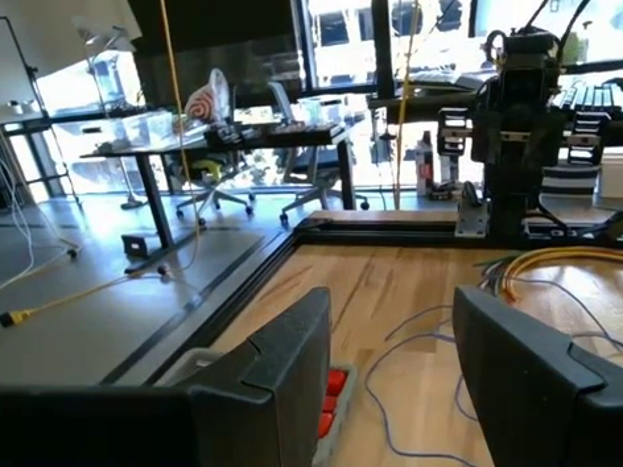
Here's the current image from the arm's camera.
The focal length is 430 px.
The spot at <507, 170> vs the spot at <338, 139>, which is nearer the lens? The spot at <507, 170>
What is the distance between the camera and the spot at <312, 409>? 0.08 metres
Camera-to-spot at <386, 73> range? 1.10 metres
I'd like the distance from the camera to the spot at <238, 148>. 2.41 metres
